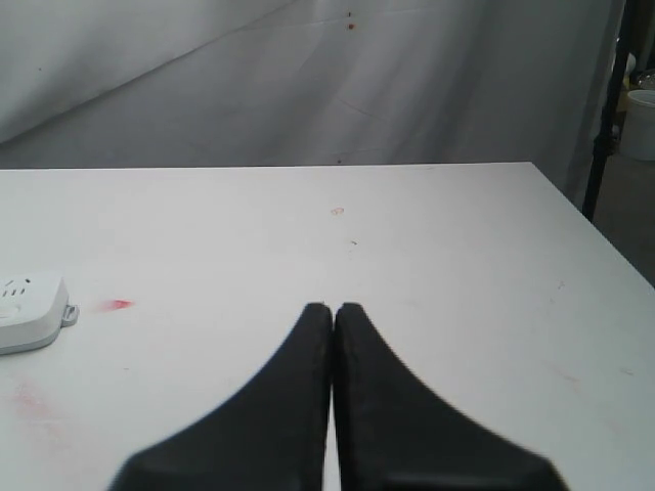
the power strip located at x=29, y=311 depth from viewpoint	37.8 cm.
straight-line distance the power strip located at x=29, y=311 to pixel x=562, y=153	102.8 cm.
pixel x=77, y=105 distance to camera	87.5 cm.
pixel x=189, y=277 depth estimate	47.2 cm.
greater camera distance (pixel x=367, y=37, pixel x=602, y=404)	Pixel x=367, y=37.
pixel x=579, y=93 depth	101.3 cm.
